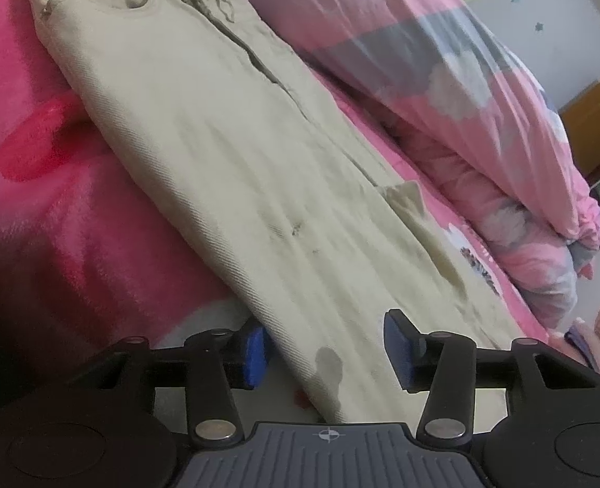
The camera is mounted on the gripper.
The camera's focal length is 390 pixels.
Question: Order the pink quilt located at [381, 29] and pixel [383, 450] by distance to the camera: which is closest?
Answer: pixel [383, 450]

Question: Pixel [250, 466] is how far from the camera? In millimetres, please. No need to be exact. Leave out the unit.
Answer: 56

Question: What's the 3D distance the pink quilt located at [381, 29] to pixel [387, 397]? In millimetres, please. No need to be exact. Leave out the unit.
Answer: 554

